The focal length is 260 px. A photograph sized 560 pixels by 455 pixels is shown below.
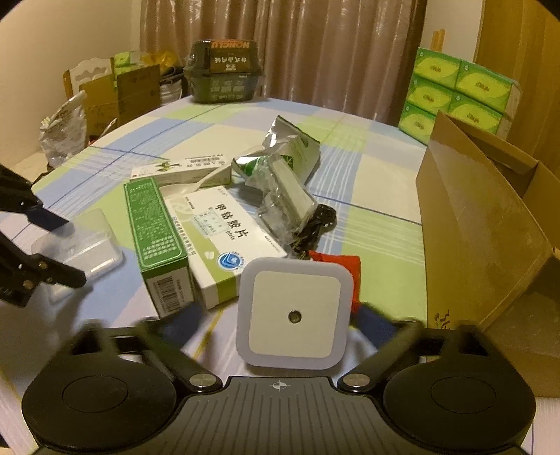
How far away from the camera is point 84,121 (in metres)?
0.832

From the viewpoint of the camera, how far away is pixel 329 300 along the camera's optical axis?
145 mm

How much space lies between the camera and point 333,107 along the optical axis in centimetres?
138.7

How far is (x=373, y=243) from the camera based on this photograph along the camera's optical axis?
0.262 m

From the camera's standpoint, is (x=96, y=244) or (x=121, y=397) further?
(x=96, y=244)

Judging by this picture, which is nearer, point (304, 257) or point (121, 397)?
point (121, 397)

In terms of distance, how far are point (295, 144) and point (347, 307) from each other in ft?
0.744

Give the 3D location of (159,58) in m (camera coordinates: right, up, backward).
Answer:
(-0.721, 1.114, -1.176)

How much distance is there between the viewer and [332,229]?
0.894 ft

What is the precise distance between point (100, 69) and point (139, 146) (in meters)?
1.297

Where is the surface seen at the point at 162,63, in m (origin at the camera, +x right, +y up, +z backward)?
(-0.688, 1.058, -1.178)

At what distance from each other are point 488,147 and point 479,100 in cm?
20.4

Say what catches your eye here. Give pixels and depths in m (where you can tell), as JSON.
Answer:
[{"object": "open cardboard box", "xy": [472, 217], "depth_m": 0.154}, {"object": "red packet", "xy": [351, 264]}, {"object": "flat white box", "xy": [224, 241], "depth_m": 0.206}, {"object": "black cable", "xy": [315, 227]}, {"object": "tray", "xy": [87, 245], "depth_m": 0.174}, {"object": "white square night light", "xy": [295, 315], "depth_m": 0.146}]

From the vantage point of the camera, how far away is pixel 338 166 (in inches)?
15.14

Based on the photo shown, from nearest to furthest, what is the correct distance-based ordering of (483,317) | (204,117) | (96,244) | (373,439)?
(373,439) < (483,317) < (96,244) < (204,117)

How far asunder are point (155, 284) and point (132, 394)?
0.108m

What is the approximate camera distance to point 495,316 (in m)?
0.097

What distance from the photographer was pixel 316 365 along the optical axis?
143mm
